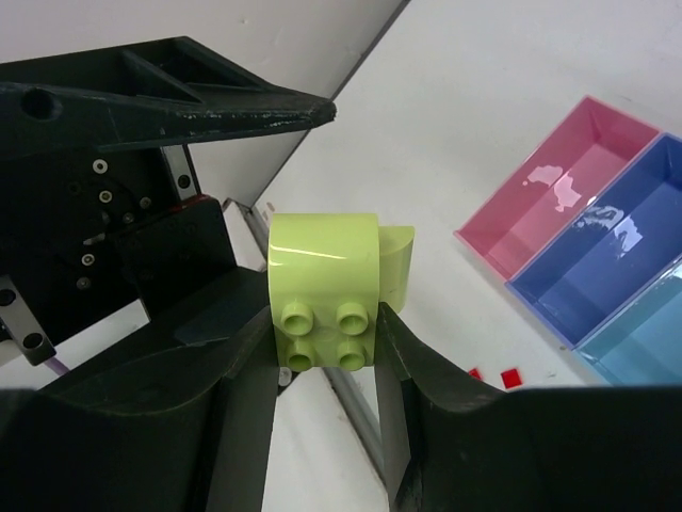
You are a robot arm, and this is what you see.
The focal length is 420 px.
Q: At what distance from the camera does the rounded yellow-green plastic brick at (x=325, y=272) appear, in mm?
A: That's 120 mm.
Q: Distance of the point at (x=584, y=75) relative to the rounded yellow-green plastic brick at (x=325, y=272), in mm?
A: Straight line: 463 mm.
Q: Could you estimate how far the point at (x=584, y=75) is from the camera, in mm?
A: 445 mm from the camera.
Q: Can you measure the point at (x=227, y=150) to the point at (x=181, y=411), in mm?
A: They're about 787 mm apart.
